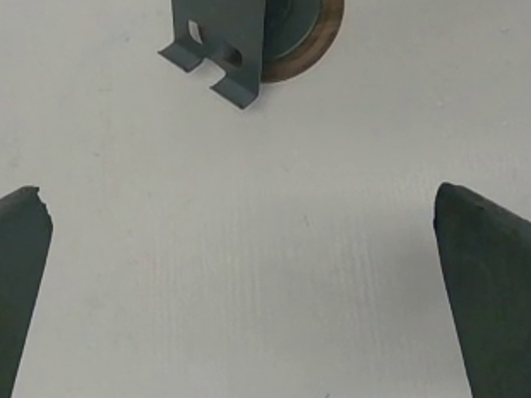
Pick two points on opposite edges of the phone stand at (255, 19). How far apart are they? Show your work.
Real span ≈ 9.7 cm
Edges: (171, 1), (334, 36)
Apparent span = √((334 − 171)² + (36 − 1)²) = 167 px
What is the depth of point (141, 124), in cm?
43.1
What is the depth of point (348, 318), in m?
0.364
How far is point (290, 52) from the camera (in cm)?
39.4
